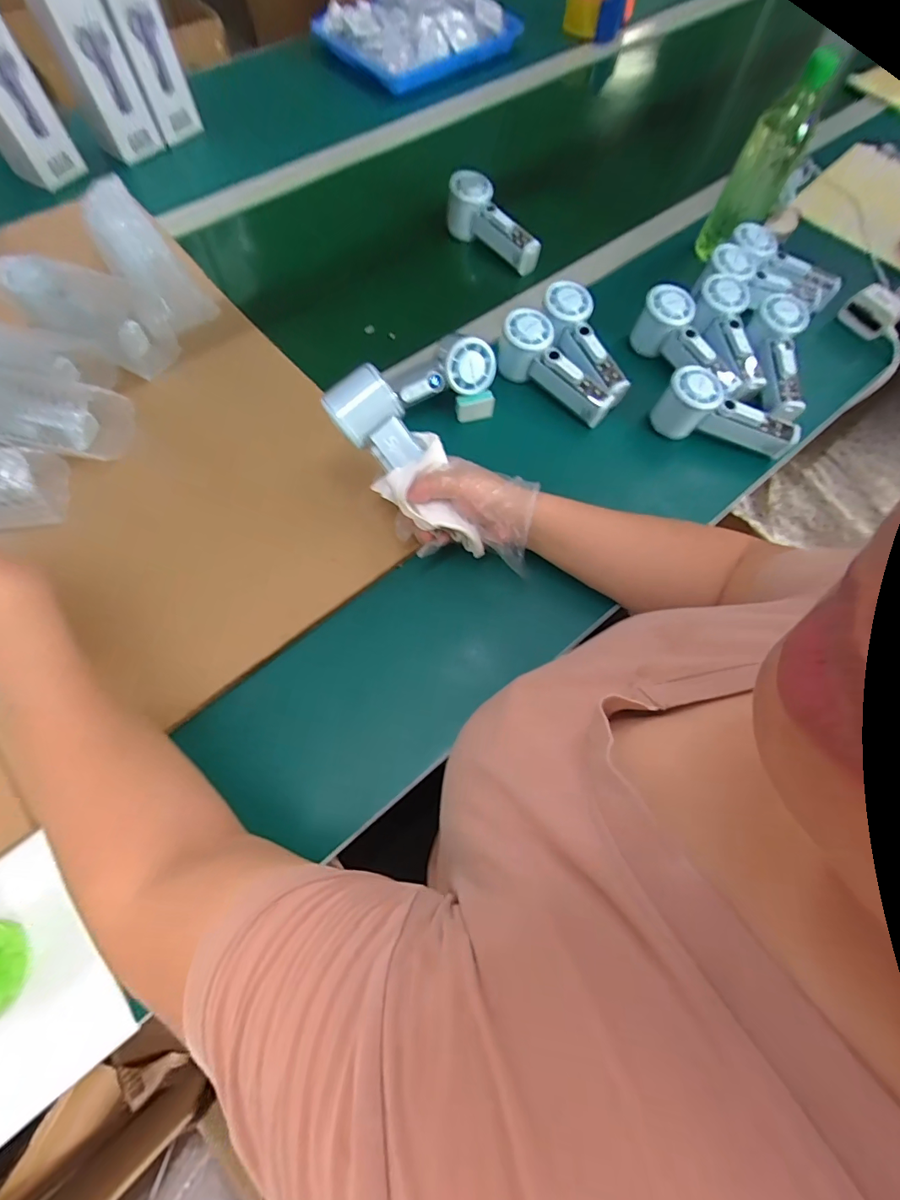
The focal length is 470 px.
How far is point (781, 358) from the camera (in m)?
0.552
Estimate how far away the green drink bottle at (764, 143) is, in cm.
60.0
